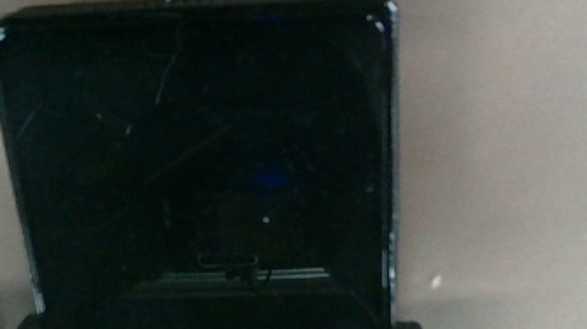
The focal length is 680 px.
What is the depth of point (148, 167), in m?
0.121
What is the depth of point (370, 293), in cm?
12.7
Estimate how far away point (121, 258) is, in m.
0.126
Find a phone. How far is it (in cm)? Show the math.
Position in the image: (202, 144)
Opposite edges: (29, 259), (395, 251)
Span in pixels = sqrt((395 - 29)^2 + (259 - 251)^2) = 366 px
True span ≈ 6.8 cm
Depth = focal length * true span / span in pixels = 680 * 6.8 / 366 = 12.6 cm
